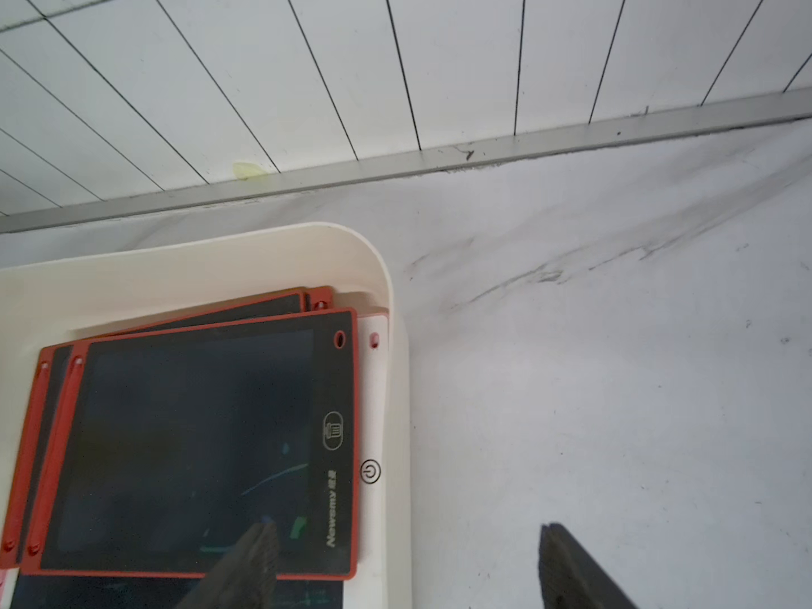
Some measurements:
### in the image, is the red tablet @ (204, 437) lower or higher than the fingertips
Higher

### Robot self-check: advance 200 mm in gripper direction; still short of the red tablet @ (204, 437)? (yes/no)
No

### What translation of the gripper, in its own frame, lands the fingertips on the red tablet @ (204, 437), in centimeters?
Left: 13.3 cm; down: 8.2 cm; forward: 12.7 cm

